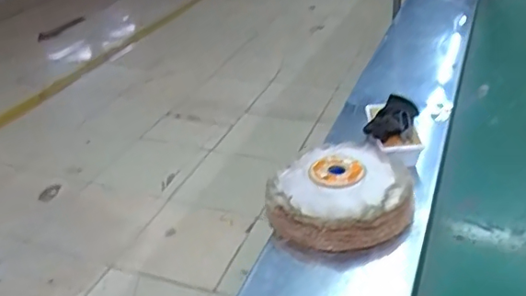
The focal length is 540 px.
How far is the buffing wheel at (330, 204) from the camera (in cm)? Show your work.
Edge pixels: (265, 196), (413, 196)
Physical size ~ 24.8 cm
Size in the image = 413 - 265 = 148 px
Depth = focal length * physical size / size in the image = 540 * 24.8 / 148 = 90.5 cm
